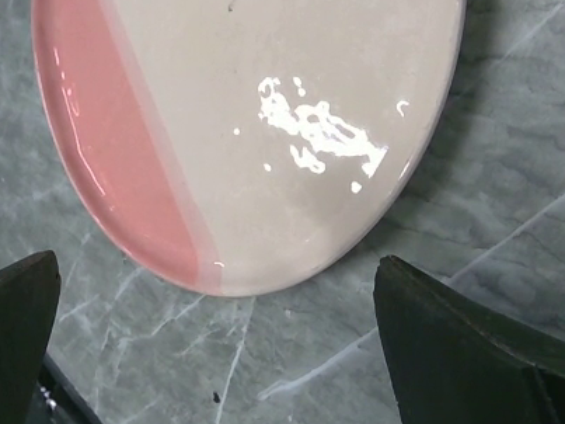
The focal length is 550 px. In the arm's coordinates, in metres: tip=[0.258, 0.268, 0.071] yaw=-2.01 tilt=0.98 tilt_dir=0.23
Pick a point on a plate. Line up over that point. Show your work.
Plate: at (247, 25)
Spot straight below the gripper: (318, 234)
Offset right in the picture ≈ -0.032 m
Offset up in the picture ≈ 0.070 m
Picture right, in the arm's axes = (cos(yaw), sin(yaw)) = (cos(-2.01), sin(-2.01)) = (-0.425, -0.905)
Picture up, in the arm's axes = (-sin(yaw), cos(yaw)) = (0.905, -0.425)
Move = offset right × picture right + offset up × picture up = -0.032 × (-0.425, -0.905) + 0.070 × (0.905, -0.425) = (0.077, -0.001) m
Target = tip + move = (0.258, 0.268) + (0.077, -0.001) = (0.335, 0.267) m
Distance to move = √(0.077² + (-0.001)²) = 0.077 m
Lined up to begin with (within 0.02 m)? 0.077 ≥ 0.02, so no
